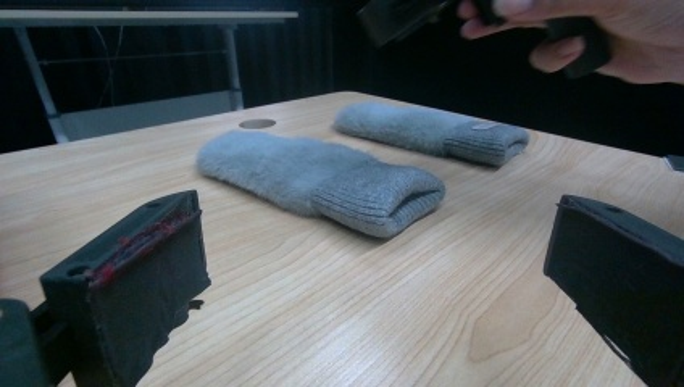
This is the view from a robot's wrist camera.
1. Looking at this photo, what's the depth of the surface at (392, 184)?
23.1 centimetres
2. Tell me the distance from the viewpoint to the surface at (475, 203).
27.8 centimetres
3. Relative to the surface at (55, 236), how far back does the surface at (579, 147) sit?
16.4 centimetres
